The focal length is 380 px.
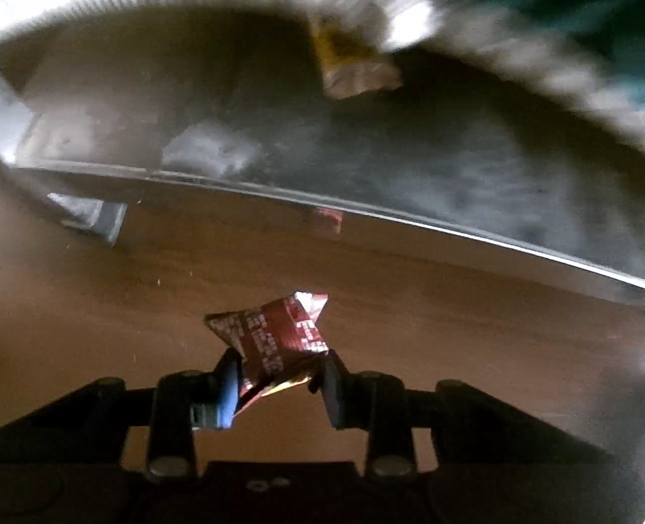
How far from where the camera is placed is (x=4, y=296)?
0.227 meters

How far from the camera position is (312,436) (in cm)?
21.5

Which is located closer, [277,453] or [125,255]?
[277,453]

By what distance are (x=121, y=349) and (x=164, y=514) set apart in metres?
0.214

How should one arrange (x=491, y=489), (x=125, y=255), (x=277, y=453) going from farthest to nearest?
(x=125, y=255), (x=277, y=453), (x=491, y=489)

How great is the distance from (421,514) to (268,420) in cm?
18.8

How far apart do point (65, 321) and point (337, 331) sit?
0.195 metres

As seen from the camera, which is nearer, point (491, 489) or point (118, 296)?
point (491, 489)

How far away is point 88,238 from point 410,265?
0.234m

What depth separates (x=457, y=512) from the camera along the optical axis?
0.045 metres

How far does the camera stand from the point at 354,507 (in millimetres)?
48

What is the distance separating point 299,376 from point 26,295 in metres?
0.248

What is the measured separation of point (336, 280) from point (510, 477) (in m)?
0.196

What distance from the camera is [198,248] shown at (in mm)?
244

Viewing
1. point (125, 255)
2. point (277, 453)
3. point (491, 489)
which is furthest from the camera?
point (125, 255)

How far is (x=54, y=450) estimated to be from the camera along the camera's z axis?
4.9cm

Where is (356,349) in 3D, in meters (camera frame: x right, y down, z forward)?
(0.022, 0.054, 0.231)

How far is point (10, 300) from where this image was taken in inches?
8.91

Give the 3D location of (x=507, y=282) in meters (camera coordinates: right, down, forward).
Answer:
(0.133, 0.014, 0.248)

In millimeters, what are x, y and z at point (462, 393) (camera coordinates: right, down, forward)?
(35, 32, 85)

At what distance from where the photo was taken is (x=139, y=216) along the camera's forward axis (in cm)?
24.9

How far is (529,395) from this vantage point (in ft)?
0.744

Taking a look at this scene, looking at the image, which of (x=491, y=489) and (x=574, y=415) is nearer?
(x=491, y=489)
